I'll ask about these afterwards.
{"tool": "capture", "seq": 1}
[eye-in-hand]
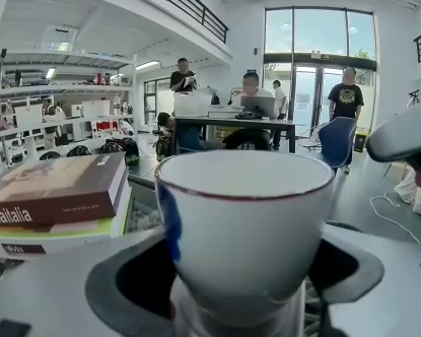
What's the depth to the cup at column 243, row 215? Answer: ~0.07 m
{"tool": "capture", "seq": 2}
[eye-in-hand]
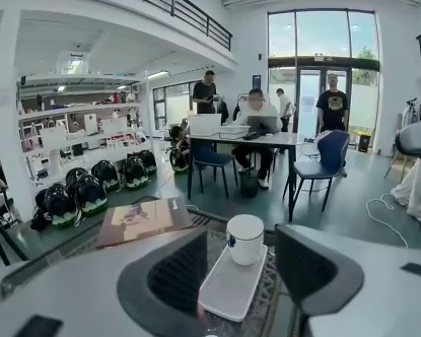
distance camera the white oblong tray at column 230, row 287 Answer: ~0.28 m
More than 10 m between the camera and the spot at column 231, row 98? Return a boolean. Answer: false
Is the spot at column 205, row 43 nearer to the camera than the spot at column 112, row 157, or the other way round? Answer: the spot at column 112, row 157
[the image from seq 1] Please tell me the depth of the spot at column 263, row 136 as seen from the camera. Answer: ~1.63 m
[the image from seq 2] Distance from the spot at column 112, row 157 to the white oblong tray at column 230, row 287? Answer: ~2.78 m
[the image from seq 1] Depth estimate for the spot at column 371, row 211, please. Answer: ~1.00 m
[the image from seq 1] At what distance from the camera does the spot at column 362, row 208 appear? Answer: ~1.07 m
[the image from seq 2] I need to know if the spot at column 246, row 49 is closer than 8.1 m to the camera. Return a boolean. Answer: true
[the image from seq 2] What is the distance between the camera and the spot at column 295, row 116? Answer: ~4.15 m
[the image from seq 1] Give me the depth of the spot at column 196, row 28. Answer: ~2.63 m
